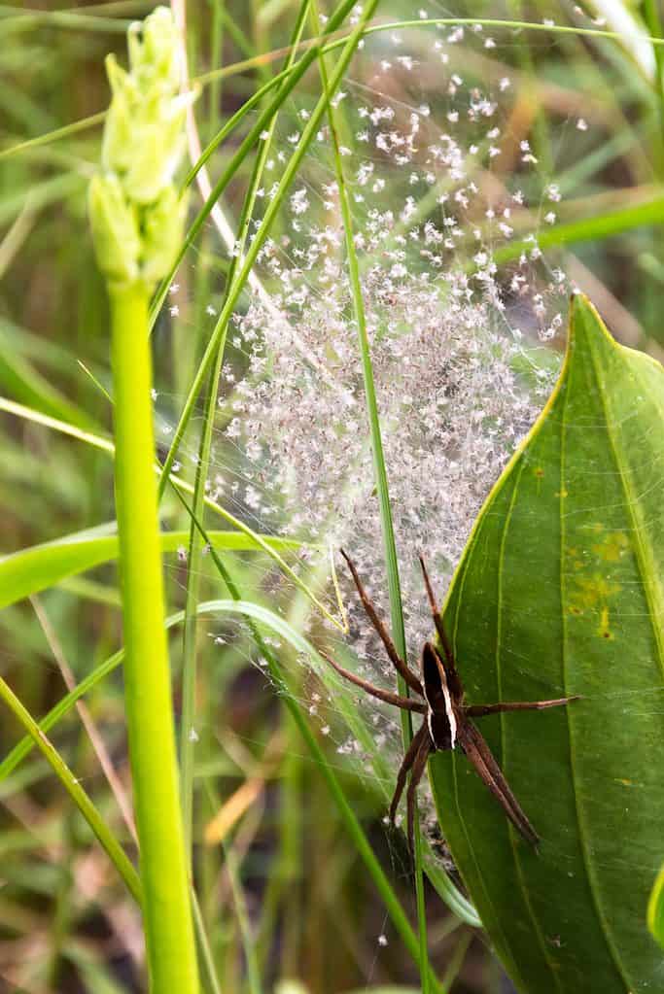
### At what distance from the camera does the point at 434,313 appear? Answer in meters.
0.317m.

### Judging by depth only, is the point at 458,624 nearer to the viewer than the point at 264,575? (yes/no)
Yes.

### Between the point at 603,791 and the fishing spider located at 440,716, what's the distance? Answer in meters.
0.031m.

